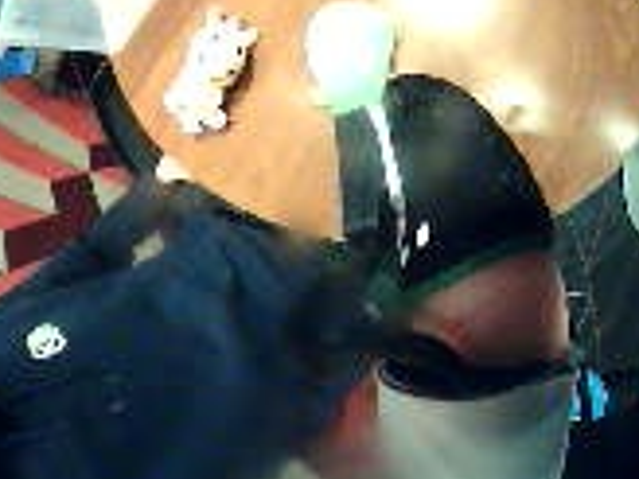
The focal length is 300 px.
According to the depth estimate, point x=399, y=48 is 7.9 inches from the camera.
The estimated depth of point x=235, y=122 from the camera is 10.3 inches.
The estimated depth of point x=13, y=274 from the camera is 32.3 inches.
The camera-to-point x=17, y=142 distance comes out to 42.1 inches.
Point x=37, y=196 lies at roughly 41.9 inches from the camera.
